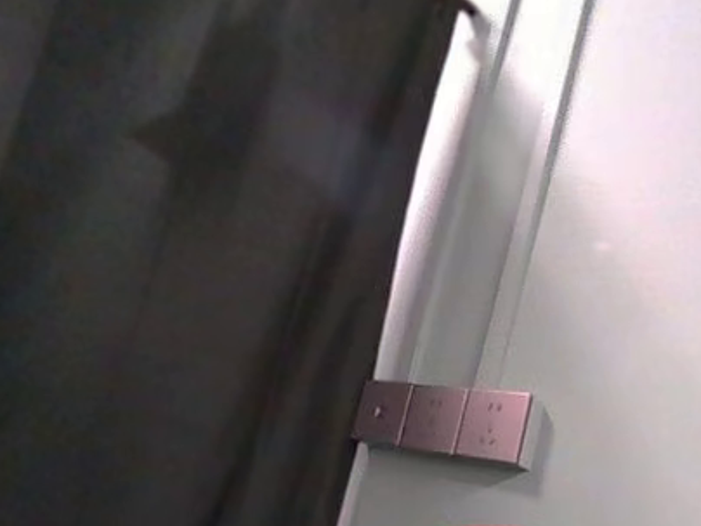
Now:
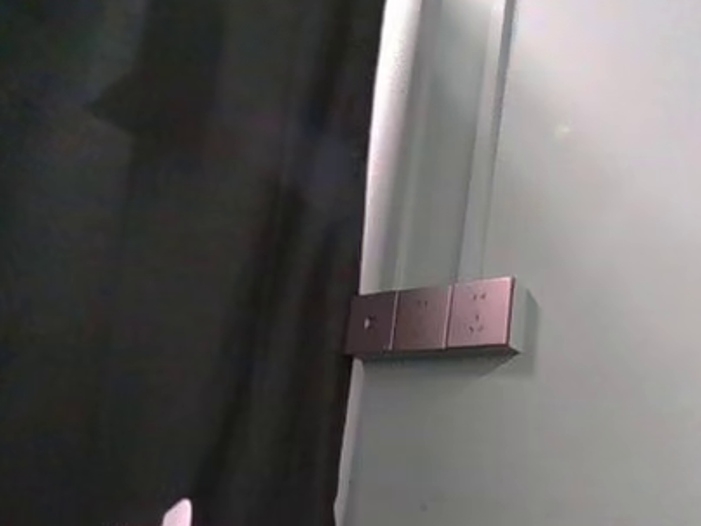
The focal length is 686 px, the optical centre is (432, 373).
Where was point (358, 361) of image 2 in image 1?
[363, 446]
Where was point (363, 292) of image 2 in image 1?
[377, 378]
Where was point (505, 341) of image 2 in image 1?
[516, 459]
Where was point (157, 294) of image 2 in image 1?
[169, 363]
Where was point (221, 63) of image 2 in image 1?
[267, 134]
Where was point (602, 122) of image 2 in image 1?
[642, 248]
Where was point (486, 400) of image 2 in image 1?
[488, 512]
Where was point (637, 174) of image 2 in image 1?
[671, 309]
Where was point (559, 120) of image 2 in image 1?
[598, 237]
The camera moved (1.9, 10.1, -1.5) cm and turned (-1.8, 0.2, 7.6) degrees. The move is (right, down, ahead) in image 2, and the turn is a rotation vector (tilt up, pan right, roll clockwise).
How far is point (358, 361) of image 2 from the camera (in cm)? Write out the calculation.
Same point in image 1: (363, 446)
Lens distortion: small
Corrected for the turn = (363, 446) rotated by (1.8, -0.2, -7.6) degrees = (370, 433)
Shift in y = 433 - 361 = 72 px
Pixels from centre = 433 - 373 = 60 px
Depth = (focal length * move down - pixels from centre * move ahead) / shift = (686 * 10.1 - 60 * (-1.5)) / 72 = (6928.6 - (-90)) / 72 = 7018.6 / 72 = 97.5 cm
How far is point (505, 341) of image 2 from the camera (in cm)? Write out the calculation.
Same point in image 1: (516, 459)
Lens distortion: small
Corrected for the turn = (516, 459) rotated by (1.8, -0.2, -7.6) degrees = (522, 426)
Shift in y = 426 - 341 = 85 px
Pixels from centre = 426 - 373 = 53 px
Depth = (focal length * move down - pixels from centre * move ahead) / shift = (686 * 10.1 - 53 * (-1.5)) / 85 = (6928.6 - (-79.5)) / 85 = 7008.1 / 85 = 82.4 cm
